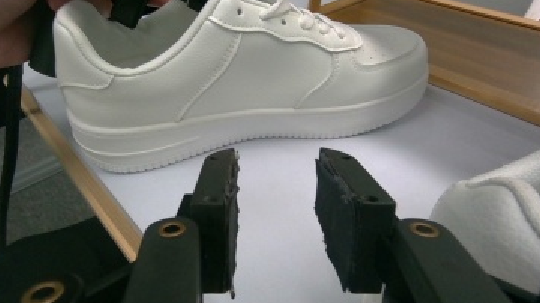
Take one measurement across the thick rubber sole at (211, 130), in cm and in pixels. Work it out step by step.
Physical span ≈ 25.0 cm
Edge pixels: (80, 146), (409, 108)
Apparent span = √((409 − 80)² + (146 − 108)²) = 331 px
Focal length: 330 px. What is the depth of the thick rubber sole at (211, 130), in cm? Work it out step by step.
Depth = focal length × physical span ÷ apparent span = 330 × 25.0 ÷ 331 = 24.9 cm
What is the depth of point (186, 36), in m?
0.185
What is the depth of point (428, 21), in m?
0.412
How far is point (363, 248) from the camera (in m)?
0.077
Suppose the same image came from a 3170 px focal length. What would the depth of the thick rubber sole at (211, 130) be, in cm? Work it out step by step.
Depth = focal length × physical span ÷ apparent span = 3170 × 25.0 ÷ 331 = 239.4 cm
